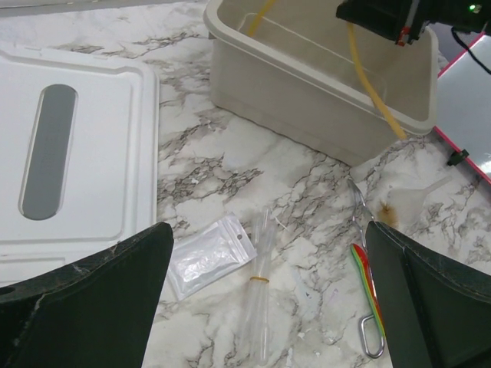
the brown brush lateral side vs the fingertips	right
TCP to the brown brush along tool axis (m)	0.195
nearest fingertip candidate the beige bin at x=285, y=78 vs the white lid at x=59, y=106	beige bin
